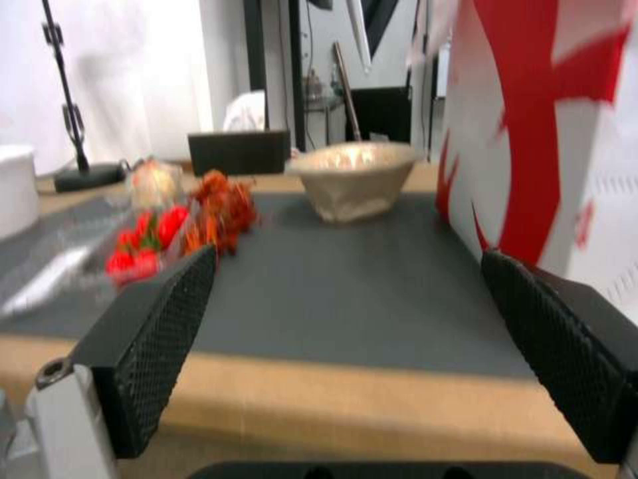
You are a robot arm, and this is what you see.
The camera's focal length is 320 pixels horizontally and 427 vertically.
The estimated depth of the surface at <190, 447> from the camera is 229 mm.
The depth of the surface at <462, 166> is 340 mm.
The estimated depth of the surface at <63, 319> from the camera is 306 mm.
The z-distance from the camera to the surface at <108, 330> is 76 mm.
